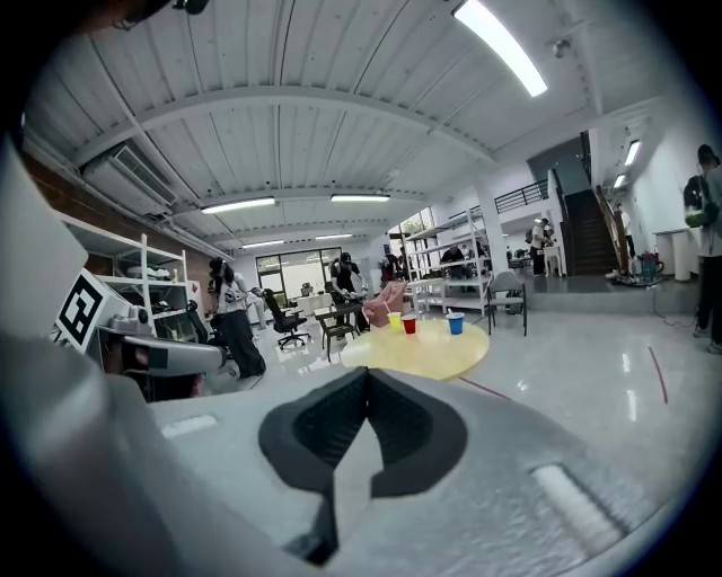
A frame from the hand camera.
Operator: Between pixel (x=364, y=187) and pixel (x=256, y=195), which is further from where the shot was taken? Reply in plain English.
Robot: Pixel (x=364, y=187), it's more distant.
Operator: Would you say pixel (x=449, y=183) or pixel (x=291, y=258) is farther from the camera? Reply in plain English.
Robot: Pixel (x=291, y=258), by depth.
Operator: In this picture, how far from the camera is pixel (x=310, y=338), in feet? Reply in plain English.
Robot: 11.1 ft from the camera.
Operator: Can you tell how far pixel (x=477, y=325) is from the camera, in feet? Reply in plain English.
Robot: 8.0 ft from the camera.
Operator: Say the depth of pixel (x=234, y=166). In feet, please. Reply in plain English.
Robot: Depth: 6.1 ft.
